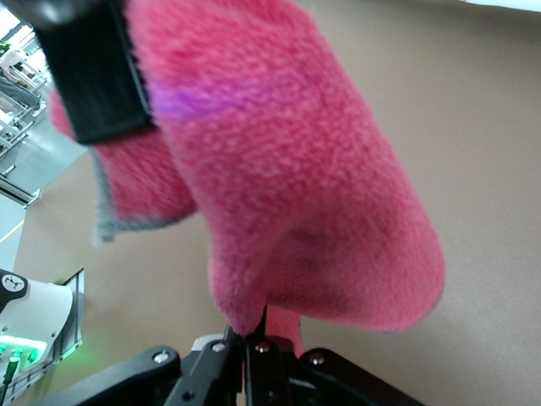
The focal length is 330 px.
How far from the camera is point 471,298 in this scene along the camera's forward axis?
324mm

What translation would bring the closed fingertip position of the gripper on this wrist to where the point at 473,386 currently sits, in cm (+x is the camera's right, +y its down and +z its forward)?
(18.9, 10.1, 12.3)

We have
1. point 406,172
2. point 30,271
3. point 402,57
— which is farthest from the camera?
point 30,271

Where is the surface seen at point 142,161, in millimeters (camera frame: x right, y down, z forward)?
(-40, -13, 100)

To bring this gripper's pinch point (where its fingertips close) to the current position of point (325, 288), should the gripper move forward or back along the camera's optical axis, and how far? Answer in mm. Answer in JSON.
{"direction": "back", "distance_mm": 34}

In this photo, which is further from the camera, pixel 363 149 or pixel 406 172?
pixel 406 172

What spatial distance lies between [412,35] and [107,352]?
0.761 m

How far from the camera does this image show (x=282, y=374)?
0.100 metres

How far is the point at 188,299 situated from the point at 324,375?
0.443 metres

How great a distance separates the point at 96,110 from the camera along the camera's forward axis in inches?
3.45

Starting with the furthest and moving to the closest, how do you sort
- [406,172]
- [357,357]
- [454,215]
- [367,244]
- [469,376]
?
[406,172] > [454,215] > [357,357] > [469,376] > [367,244]

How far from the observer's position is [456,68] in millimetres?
493

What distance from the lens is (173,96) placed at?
8.3cm

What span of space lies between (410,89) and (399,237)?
0.484 meters

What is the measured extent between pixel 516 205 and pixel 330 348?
0.834 feet

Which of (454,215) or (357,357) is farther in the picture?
(454,215)

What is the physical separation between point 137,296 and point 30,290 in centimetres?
19.9

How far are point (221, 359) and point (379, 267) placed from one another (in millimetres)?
64

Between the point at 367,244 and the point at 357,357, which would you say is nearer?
the point at 367,244

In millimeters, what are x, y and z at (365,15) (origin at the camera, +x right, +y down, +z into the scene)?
(200, -407, 699)

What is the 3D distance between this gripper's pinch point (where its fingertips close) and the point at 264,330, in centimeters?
3.1

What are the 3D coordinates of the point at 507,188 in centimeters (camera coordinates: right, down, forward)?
(26.3, -1.8, 36.3)

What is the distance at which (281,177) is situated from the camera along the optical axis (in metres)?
0.092

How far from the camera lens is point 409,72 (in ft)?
1.768

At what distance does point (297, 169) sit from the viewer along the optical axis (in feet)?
0.302

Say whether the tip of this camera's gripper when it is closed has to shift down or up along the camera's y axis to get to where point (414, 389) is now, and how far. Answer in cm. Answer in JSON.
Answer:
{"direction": "down", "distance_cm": 11.5}

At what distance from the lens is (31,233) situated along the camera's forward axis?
940mm
